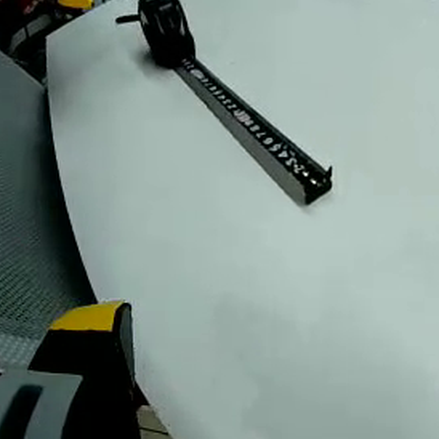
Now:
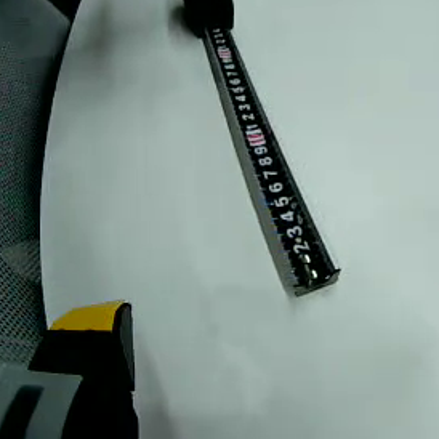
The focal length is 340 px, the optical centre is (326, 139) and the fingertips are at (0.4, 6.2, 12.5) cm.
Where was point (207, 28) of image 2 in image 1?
[176, 60]
